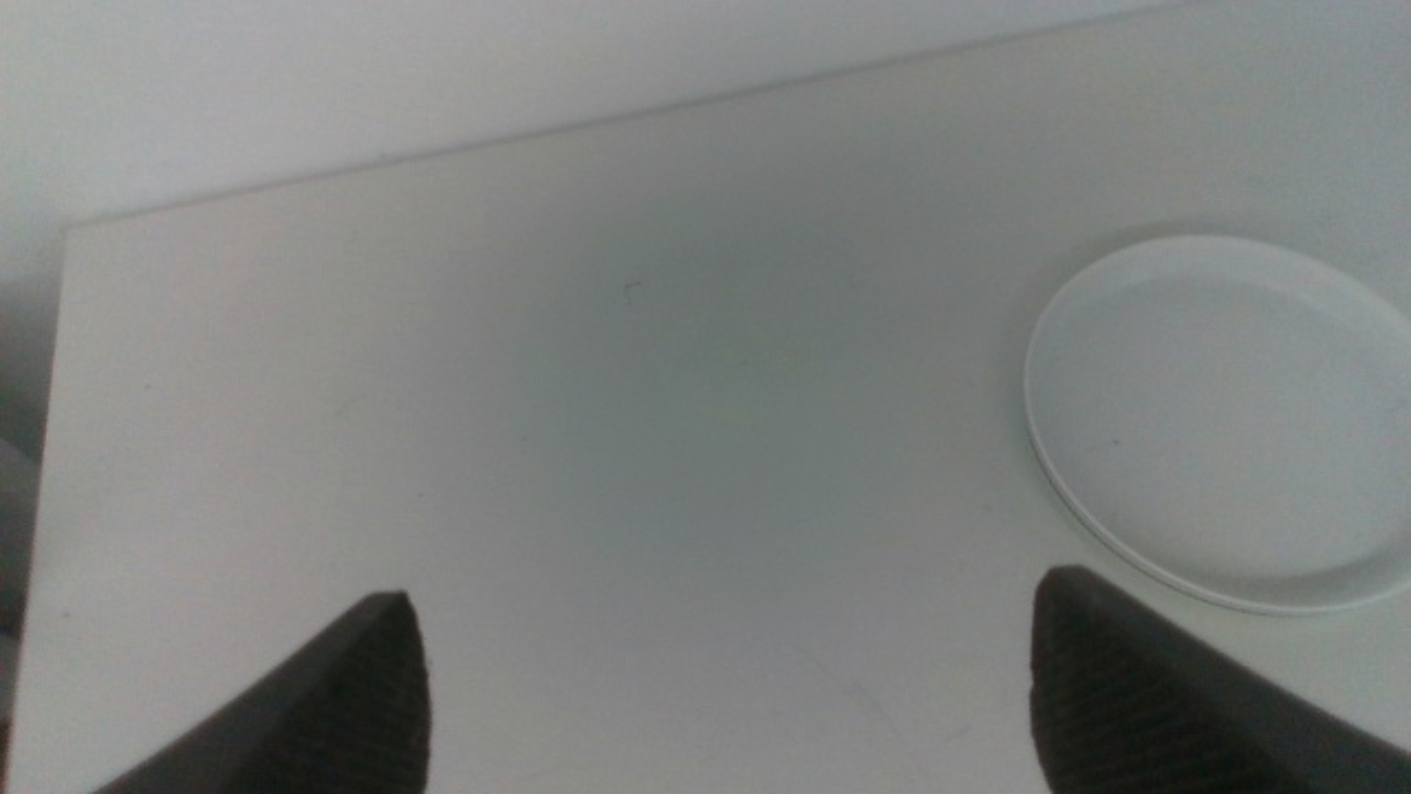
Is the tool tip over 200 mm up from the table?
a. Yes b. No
a

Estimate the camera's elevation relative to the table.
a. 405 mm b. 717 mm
a

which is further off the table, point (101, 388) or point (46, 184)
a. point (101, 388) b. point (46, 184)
b

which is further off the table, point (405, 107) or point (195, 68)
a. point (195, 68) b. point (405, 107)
a

